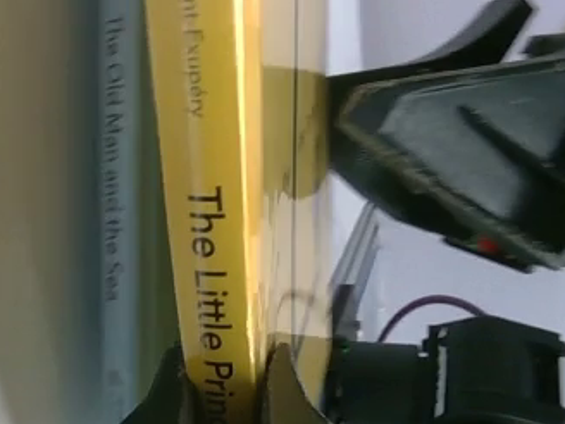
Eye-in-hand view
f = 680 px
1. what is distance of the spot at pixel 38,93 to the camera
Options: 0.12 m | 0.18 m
0.18 m
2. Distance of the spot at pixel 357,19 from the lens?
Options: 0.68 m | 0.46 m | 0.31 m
0.68 m
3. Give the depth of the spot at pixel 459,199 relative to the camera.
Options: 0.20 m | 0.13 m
0.20 m
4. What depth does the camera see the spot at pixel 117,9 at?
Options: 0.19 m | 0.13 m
0.19 m
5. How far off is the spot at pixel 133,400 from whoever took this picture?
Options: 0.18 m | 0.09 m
0.18 m
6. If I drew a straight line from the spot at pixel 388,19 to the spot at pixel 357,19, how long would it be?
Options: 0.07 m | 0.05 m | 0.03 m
0.03 m
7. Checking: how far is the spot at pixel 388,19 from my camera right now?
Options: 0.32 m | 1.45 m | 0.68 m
0.68 m
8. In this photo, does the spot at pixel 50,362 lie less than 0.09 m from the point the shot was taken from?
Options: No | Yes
No
